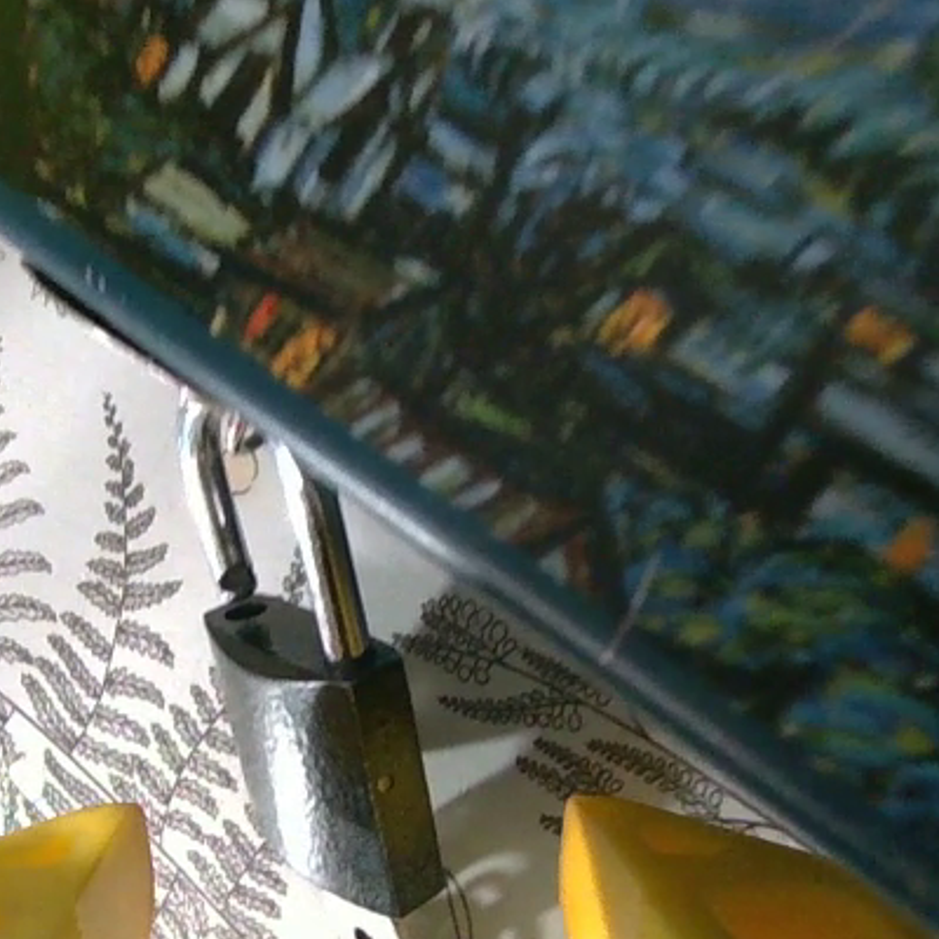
What is the distance between the camera and the padlock located at x=334, y=775?
[A] 0.056 meters [B] 0.032 meters [C] 0.019 meters [D] 0.097 meters
Answer:
D
How far do I shift left or right to line up with the padlock located at x=334, y=775 in m?
Answer:
Left 0.002 meters.
